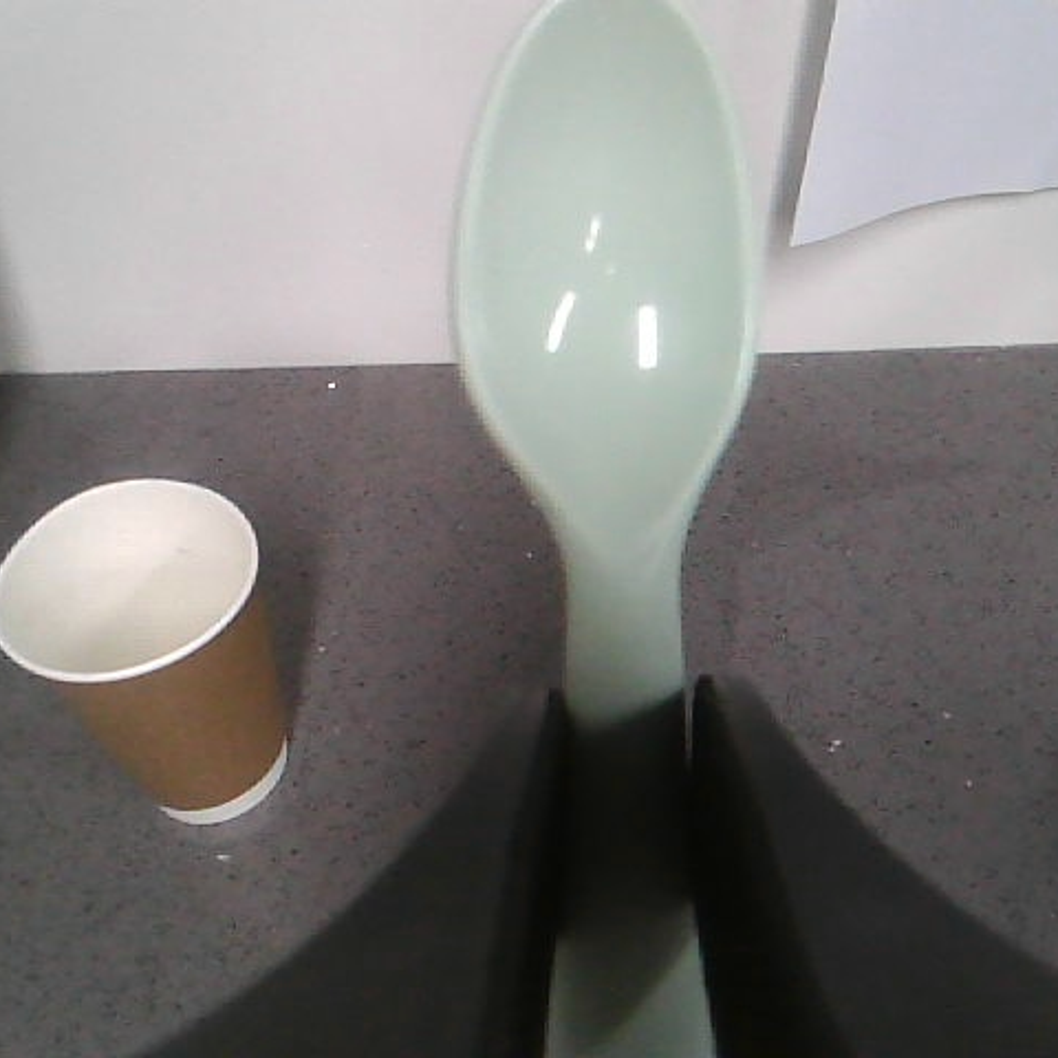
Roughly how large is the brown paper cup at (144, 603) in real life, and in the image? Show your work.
Physical size ≈ 13.2 cm
Edge pixels: (53, 512), (286, 744)
Size in pixels = sqrt((286 - 53)^2 + (744 - 512)^2) = 329 px
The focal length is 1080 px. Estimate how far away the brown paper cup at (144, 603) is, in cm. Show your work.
Distance = focal length * physical size / size in pixels = 1080 * 13.2 / 329 = 43.3 cm
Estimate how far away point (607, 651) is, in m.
0.121
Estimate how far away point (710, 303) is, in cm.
14.4
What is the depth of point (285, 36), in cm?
51.7
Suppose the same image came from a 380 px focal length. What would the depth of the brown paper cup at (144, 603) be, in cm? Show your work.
Distance = focal length * physical size / size in pixels = 380 * 13.2 / 329 = 15.2 cm
